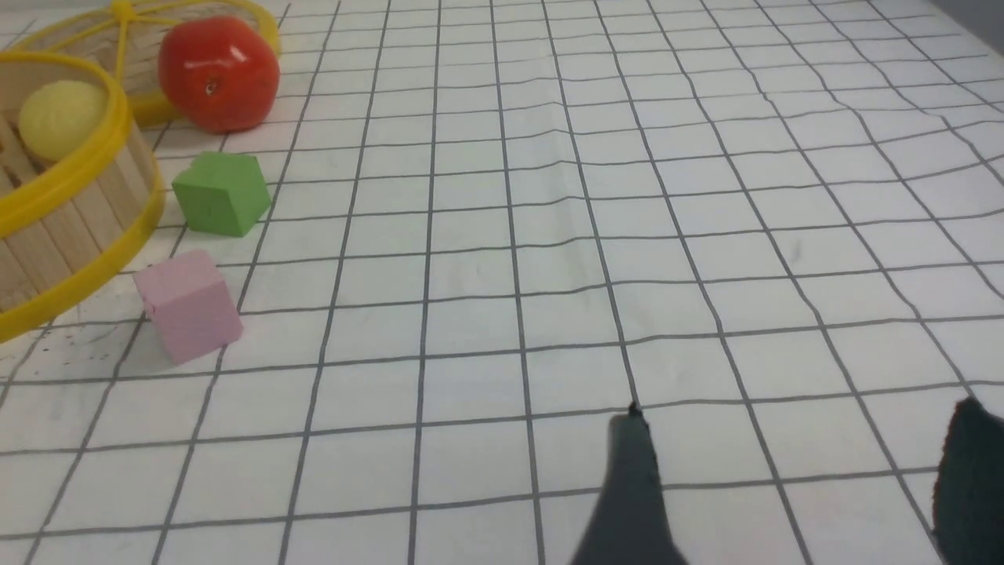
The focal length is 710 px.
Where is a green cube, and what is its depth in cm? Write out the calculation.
Position in the image: (221, 193)
Edge pixels: (205, 151), (239, 237)
Span in the image = √((239 − 205)² + (237 − 151)²) = 92 px
Real span ≈ 5.5 cm
Depth = focal length × real span / span in the image = 710 × 5.5 / 92 = 42.4 cm
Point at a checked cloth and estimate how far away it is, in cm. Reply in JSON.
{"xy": [627, 197], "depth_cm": 44.0}
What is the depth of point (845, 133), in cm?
48.5
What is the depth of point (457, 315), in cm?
36.7
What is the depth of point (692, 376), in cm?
33.4
